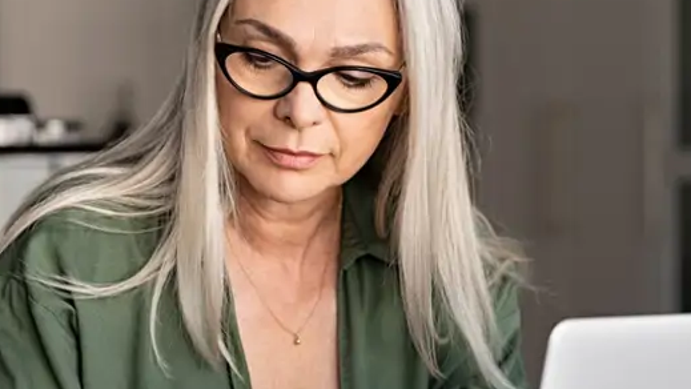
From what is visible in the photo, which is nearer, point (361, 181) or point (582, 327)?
point (582, 327)

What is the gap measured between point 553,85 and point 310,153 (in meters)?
3.57

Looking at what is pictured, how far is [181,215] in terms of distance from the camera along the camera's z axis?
1694mm

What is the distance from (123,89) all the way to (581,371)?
6773 mm

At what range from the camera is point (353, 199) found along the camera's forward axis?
6.01 ft

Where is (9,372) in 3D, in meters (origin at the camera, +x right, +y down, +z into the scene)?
(-0.27, 0.14, 1.59)

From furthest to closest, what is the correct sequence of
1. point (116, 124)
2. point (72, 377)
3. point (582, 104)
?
point (116, 124) > point (582, 104) > point (72, 377)

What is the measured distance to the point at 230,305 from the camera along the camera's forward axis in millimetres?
1719

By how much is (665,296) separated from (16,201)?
7.04ft

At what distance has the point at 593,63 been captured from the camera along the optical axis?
195 inches

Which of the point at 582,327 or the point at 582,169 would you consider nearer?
the point at 582,327

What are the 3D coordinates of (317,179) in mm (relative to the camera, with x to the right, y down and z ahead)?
(-24, -13, 1689)

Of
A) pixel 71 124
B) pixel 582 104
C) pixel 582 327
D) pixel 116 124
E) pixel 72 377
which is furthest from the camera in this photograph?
pixel 116 124

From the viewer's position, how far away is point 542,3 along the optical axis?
525 cm

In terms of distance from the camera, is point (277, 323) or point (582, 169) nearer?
point (277, 323)

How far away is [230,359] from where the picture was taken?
170 cm

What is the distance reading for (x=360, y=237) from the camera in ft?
5.97

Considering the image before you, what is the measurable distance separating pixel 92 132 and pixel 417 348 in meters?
5.92

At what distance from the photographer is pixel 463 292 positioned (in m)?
1.79

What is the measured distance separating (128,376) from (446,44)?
1.29ft

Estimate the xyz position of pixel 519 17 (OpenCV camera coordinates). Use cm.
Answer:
(46, -47, 539)

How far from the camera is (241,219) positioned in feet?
5.85

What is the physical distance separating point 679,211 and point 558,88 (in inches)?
28.6
